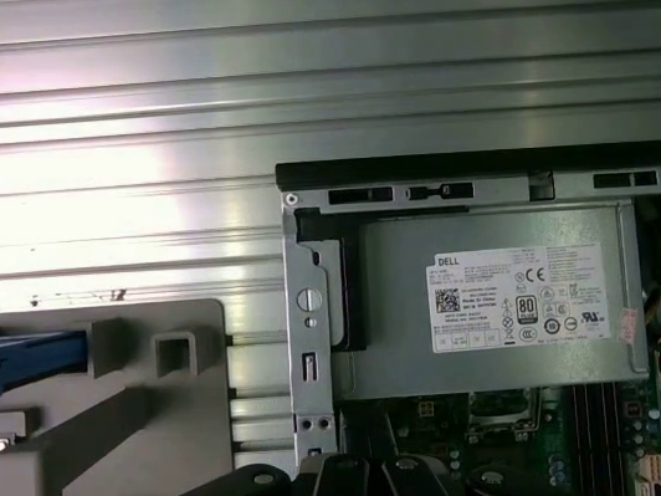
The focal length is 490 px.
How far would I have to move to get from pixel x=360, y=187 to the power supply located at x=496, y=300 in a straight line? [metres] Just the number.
0.076
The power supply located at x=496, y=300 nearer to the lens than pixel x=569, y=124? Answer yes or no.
Yes.
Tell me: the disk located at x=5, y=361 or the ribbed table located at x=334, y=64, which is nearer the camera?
disk
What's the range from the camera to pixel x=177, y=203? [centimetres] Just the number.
37.6
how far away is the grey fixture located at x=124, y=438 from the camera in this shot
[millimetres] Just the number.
333
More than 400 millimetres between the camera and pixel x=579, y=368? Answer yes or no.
No.
